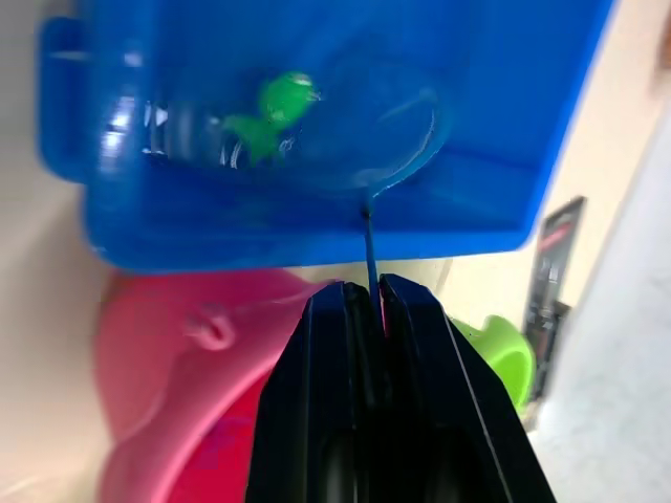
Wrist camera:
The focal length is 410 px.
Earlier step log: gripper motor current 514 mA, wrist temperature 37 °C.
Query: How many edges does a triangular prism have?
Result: Nine edges
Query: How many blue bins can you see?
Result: There is one blue bin.
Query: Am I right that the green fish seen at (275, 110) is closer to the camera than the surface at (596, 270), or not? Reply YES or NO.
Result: YES.
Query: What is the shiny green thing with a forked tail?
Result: It looks like a small toy fish.
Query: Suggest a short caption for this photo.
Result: Gripper over colorful plastic containers
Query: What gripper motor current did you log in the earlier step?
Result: The gripper motor current was 514 mA.
